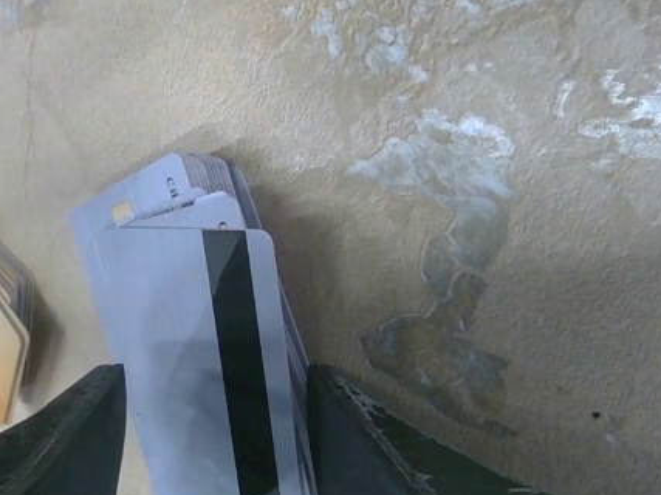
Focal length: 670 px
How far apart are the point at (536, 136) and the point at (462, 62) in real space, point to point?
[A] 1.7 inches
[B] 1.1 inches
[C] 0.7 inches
C
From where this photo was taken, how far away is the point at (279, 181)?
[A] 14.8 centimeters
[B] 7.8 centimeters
A
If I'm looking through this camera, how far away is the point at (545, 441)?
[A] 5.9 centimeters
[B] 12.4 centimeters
B
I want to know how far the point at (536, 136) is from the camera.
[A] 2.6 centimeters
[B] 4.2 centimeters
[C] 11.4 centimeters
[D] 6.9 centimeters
C
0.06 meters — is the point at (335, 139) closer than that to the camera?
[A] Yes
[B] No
B
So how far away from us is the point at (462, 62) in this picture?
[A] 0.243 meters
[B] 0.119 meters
B
